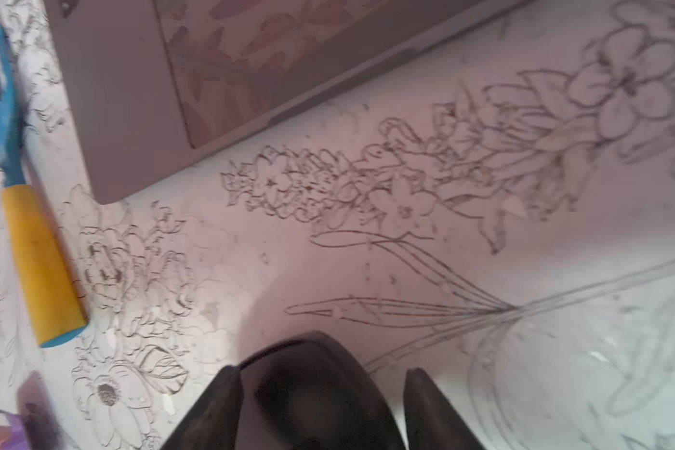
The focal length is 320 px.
Measured sideways from the fingers, the position of the yellow handle at pixel (55,311) is 16.8 centimetres to the left.
The axial distance from the jaws to the yellow handle at pixel (55,311) is 9.0 centimetres.
